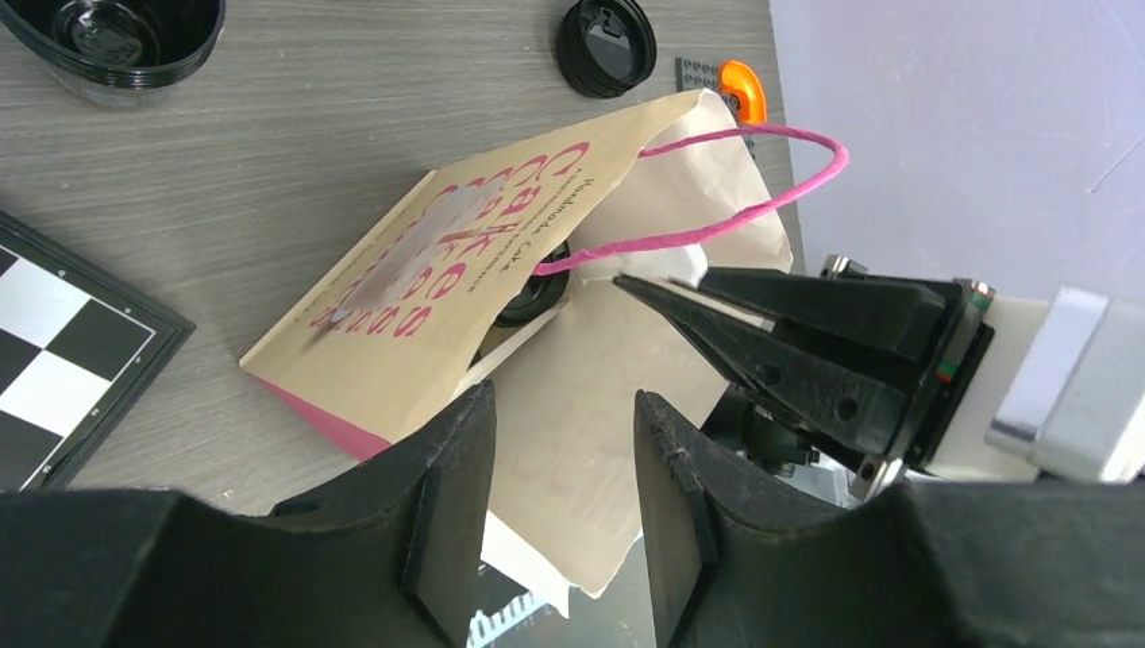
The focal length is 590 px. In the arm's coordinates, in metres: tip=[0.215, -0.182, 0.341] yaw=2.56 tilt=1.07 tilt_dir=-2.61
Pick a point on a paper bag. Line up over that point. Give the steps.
Paper bag: pixel (367, 370)
Spot straight below the gripper: (433, 384)
Error right in the picture ≈ -0.004 m
Error up in the picture ≈ 0.003 m
Picture right, in the arm's axes = (cos(yaw), sin(yaw)) = (cos(2.56), sin(2.56)) = (-0.836, 0.549)
Picture up, in the arm's axes = (-sin(yaw), cos(yaw)) = (-0.549, -0.836)
Move = error right × picture right + error up × picture up = -0.004 × (-0.836, 0.549) + 0.003 × (-0.549, -0.836) = (0.002, -0.005) m
Goal = tip + move = (0.215, -0.182) + (0.002, -0.005) = (0.217, -0.187) m
Distance to move = √(0.002² + (-0.005)²) = 0.005 m
Already lined up (within 0.02 m)? 0.005 < 0.02, so yes
